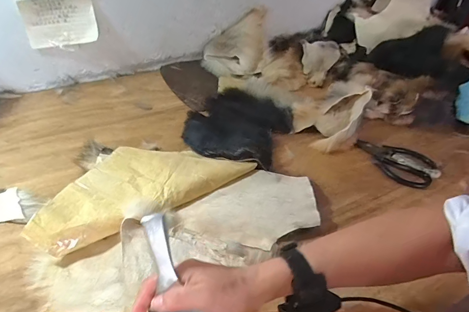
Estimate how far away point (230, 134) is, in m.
0.67
